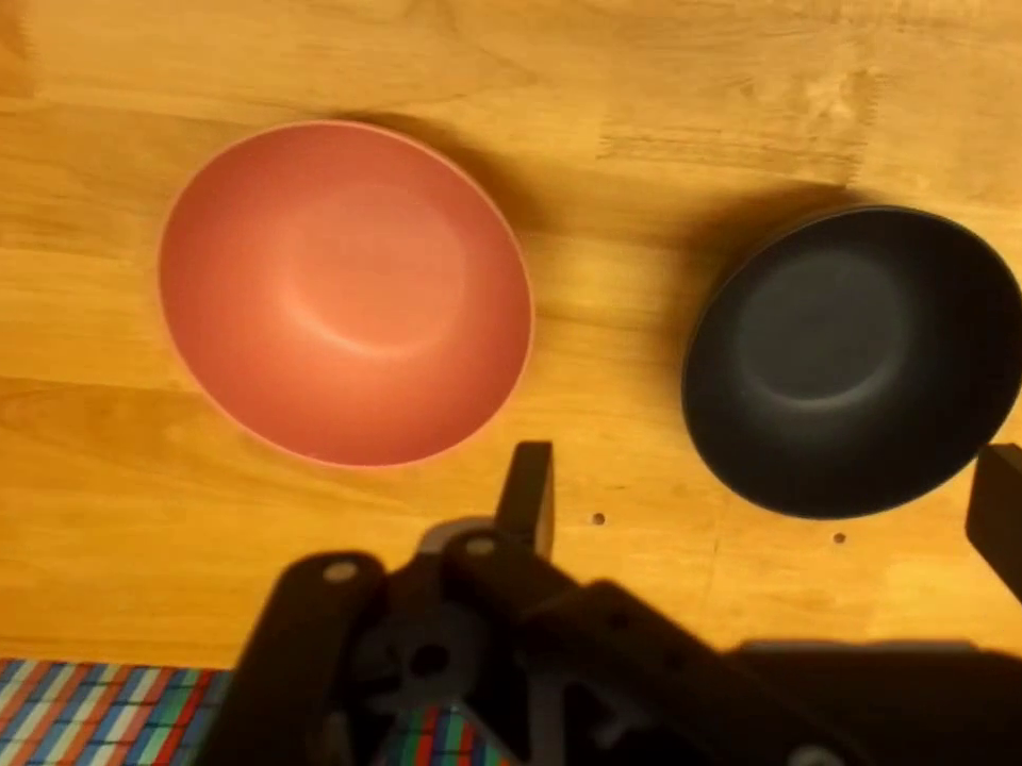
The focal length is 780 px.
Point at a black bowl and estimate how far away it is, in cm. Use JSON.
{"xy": [855, 365], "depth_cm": 44.8}
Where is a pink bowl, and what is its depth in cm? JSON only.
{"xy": [344, 288], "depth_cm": 42.5}
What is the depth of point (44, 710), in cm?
79.4
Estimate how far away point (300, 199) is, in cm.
39.9
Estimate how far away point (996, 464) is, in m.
0.150
